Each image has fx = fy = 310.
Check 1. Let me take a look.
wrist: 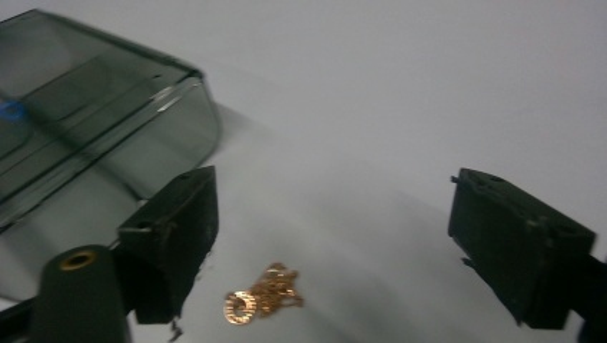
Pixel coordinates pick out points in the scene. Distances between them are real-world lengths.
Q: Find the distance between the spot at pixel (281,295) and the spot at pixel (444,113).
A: Estimated: 144 mm.
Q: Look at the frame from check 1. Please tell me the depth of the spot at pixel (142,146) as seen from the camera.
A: 144 mm, roughly.
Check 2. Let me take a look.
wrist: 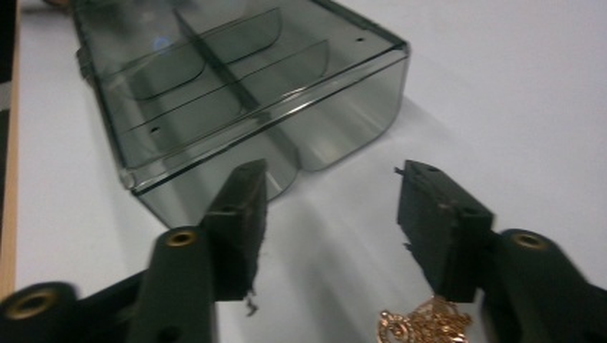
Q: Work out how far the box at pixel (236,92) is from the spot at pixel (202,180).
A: About 101 mm.
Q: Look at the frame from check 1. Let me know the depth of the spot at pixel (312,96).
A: The camera is 213 mm from the spot at pixel (312,96).
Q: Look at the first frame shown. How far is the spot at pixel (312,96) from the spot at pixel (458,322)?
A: 154 mm or so.
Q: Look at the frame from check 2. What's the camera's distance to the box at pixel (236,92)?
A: About 200 mm.
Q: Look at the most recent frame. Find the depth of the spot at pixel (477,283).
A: 74 mm, roughly.
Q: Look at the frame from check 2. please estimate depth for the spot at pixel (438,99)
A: About 180 mm from the camera.
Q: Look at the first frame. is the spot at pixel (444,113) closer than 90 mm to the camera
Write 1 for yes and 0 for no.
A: 0
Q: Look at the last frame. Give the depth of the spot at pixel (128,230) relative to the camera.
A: Roughly 149 mm from the viewpoint.
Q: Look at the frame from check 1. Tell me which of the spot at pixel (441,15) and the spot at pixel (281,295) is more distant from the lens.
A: The spot at pixel (441,15) sits farther back.
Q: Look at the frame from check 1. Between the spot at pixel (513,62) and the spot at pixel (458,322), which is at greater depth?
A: That's the spot at pixel (513,62).
